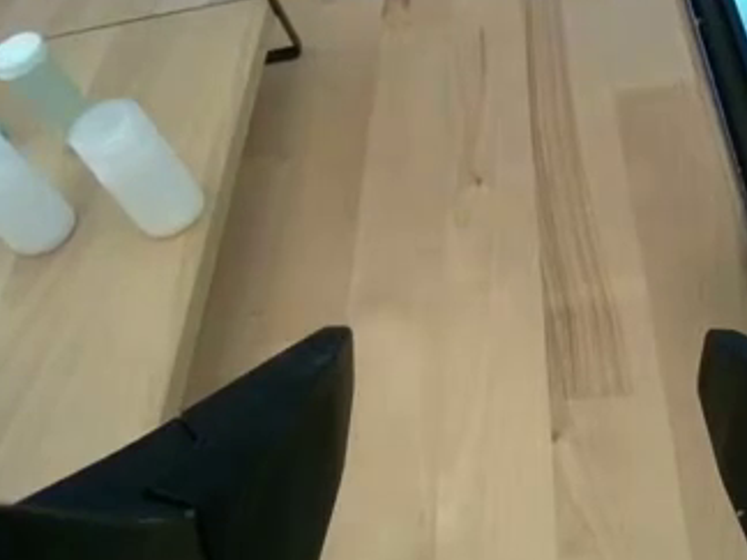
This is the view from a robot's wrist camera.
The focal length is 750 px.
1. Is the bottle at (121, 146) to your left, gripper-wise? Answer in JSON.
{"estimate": true}
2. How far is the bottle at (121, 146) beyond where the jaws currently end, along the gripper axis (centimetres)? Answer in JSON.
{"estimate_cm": 21.5}
